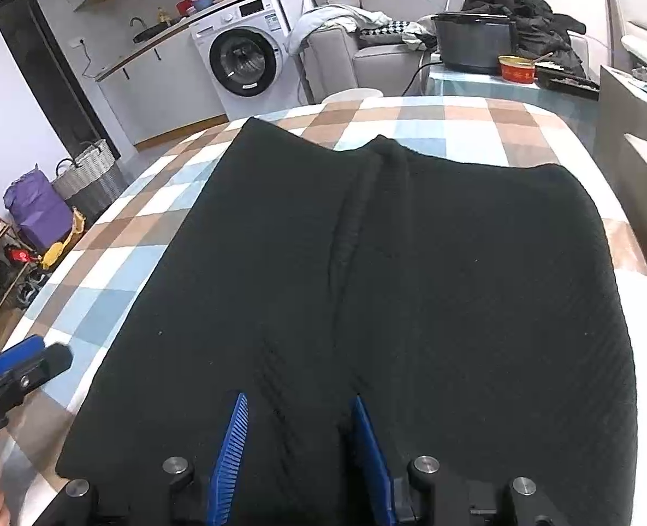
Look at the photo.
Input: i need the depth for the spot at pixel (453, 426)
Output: 13.0 centimeters
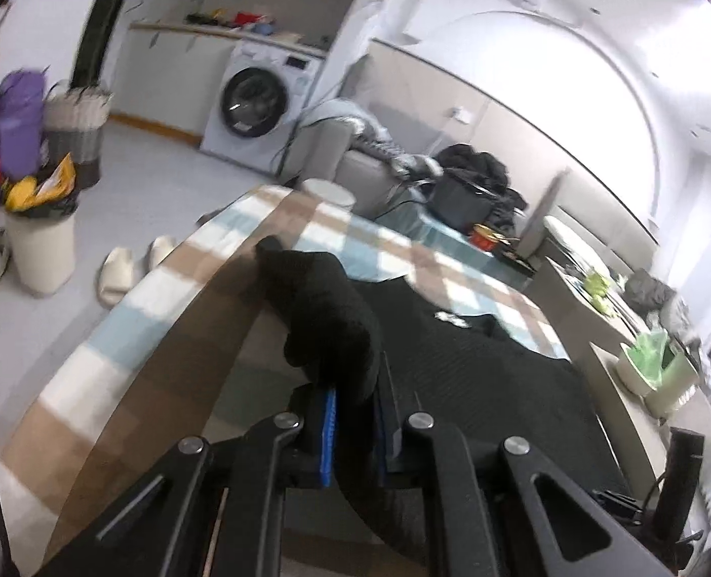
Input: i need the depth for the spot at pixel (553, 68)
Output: 210.6 centimeters
